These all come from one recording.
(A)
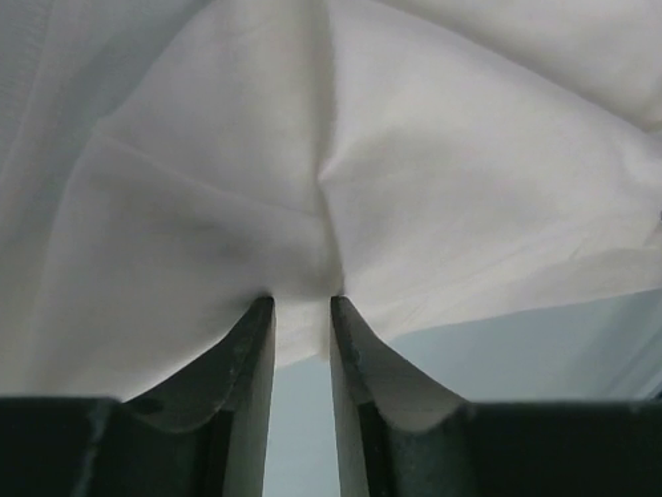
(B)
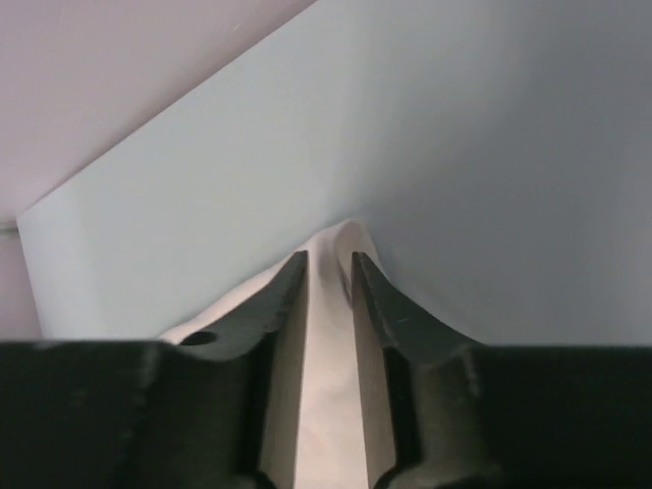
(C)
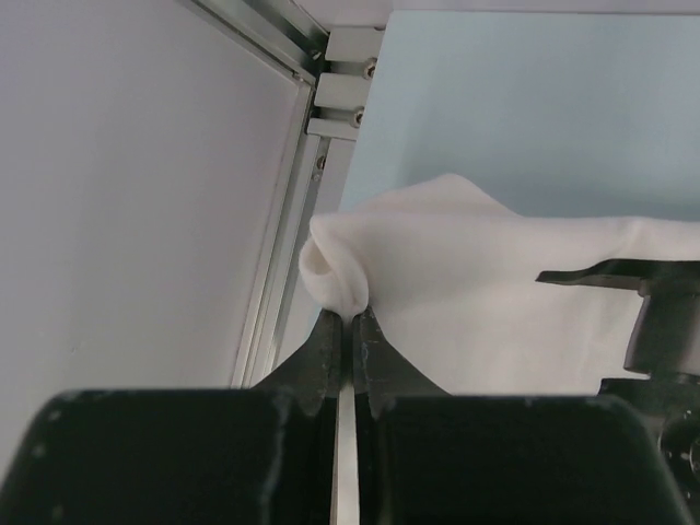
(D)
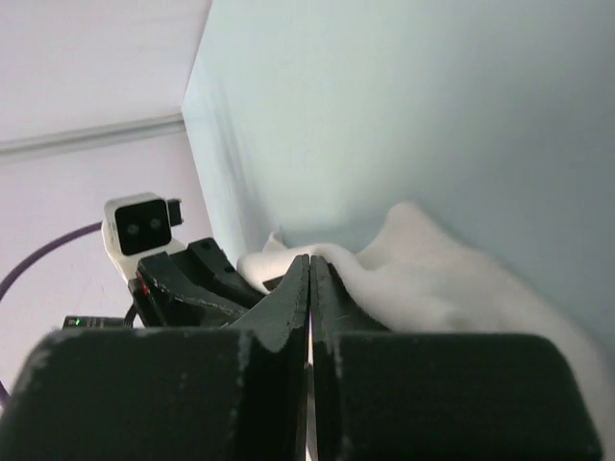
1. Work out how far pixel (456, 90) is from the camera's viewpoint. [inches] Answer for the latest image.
4.1 inches.
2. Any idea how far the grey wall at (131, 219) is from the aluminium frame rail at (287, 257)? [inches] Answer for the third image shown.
3.7 inches.
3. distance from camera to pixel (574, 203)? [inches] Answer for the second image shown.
5.6 inches.
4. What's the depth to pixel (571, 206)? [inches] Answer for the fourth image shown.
3.2 inches.
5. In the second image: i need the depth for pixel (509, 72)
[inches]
6.1 inches.
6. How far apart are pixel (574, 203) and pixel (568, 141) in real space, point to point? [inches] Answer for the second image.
0.9 inches.
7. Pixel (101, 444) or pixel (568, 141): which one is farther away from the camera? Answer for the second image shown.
Pixel (568, 141).
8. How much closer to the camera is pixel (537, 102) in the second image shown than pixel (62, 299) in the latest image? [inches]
21.0 inches.
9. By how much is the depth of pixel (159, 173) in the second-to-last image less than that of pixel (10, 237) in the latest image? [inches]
16.2 inches.
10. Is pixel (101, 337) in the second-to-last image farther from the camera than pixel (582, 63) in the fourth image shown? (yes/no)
Yes.
